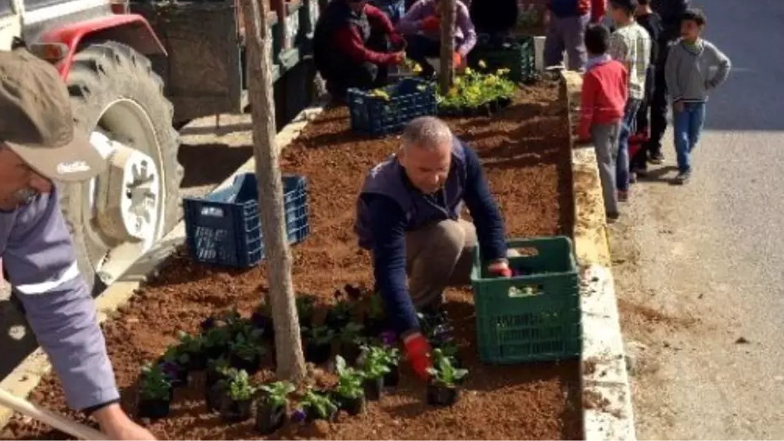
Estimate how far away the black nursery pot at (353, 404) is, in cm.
433.6
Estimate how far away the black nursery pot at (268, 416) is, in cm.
422.7
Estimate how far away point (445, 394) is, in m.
4.395
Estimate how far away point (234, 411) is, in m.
4.348
